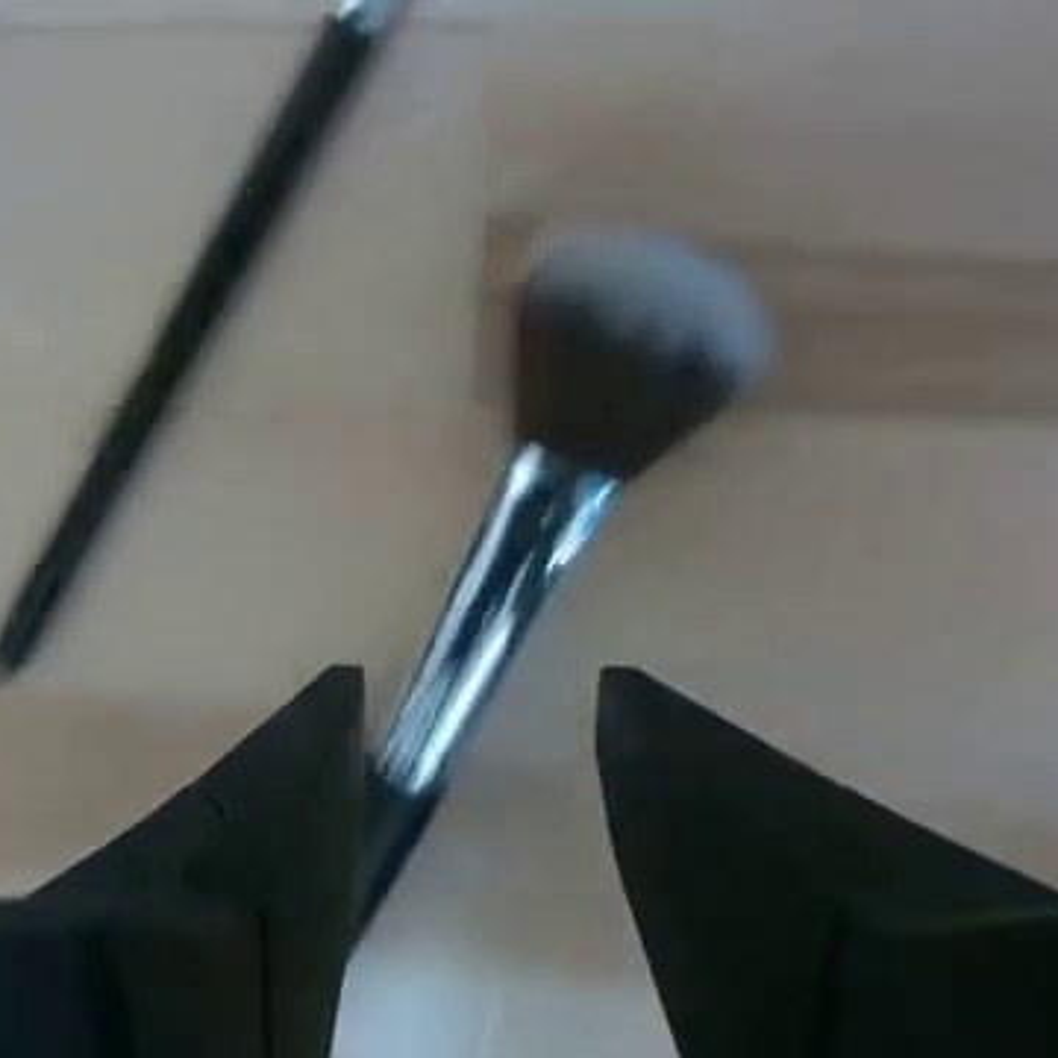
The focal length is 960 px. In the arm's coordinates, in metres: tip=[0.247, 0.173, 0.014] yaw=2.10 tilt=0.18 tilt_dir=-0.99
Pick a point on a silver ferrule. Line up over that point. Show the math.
Silver ferrule: pixel (553, 498)
Going straight down, the gripper lands at: (502, 597)
Error right in the picture ≈ 0.006 m
Error up in the picture ≈ 0.015 m
Picture right, in the arm's axes = (cos(yaw), sin(yaw)) = (cos(2.10), sin(2.10)) = (-0.505, 0.863)
Picture up, in the arm's axes = (-sin(yaw), cos(yaw)) = (-0.863, -0.505)
Move = error right · picture right + error up · picture up = 0.006 · (-0.505, 0.863) + 0.015 · (-0.863, -0.505) = (-0.016, -0.002) m
New position = tip + move = (0.247, 0.173) + (-0.016, -0.002) = (0.231, 0.171) m
Distance to move = √((-0.016)² + (-0.002)²) = 0.016 m
Lined up to begin with (within 0.02 m)? 0.016 < 0.02, so yes
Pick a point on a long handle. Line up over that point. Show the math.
Long handle: pixel (345, 42)
Going straight down, the gripper lands at: (502, 597)
Error right in the picture ≈ -0.023 m
Error up in the picture ≈ 0.070 m
Picture right, in the arm's axes = (cos(yaw), sin(yaw)) = (cos(2.10), sin(2.10)) = (-0.505, 0.863)
Picture up, in the arm's axes = (-sin(yaw), cos(yaw)) = (-0.863, -0.505)
Move = error right · picture right + error up · picture up = -0.023 · (-0.505, 0.863) + 0.070 · (-0.863, -0.505) = (-0.049, -0.055) m
New position = tip + move = (0.247, 0.173) + (-0.049, -0.055) = (0.198, 0.118) m
Distance to move = √((-0.049)² + (-0.055)²) = 0.074 m
Lined up to begin with (within 0.02 m)? 0.074 ≥ 0.02, so no
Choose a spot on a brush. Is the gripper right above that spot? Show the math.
Brush: pixel (639, 336)
Going straight down, the gripper lands at: (502, 597)
Error right in the picture ≈ 0.015 m
Error up in the picture ≈ 0.036 m
Picture right, in the arm's axes = (cos(yaw), sin(yaw)) = (cos(2.10), sin(2.10)) = (-0.505, 0.863)
Picture up, in the arm's axes = (-sin(yaw), cos(yaw)) = (-0.863, -0.505)
Move = error right · picture right + error up · picture up = 0.015 · (-0.505, 0.863) + 0.036 · (-0.863, -0.505) = (-0.039, -0.005) m
New position = tip + move = (0.247, 0.173) + (-0.039, -0.005) = (0.208, 0.168) m
Distance to move = √((-0.039)² + (-0.005)²) = 0.039 m
Lined up (within 0.02 m)? 0.039 ≥ 0.02, so no
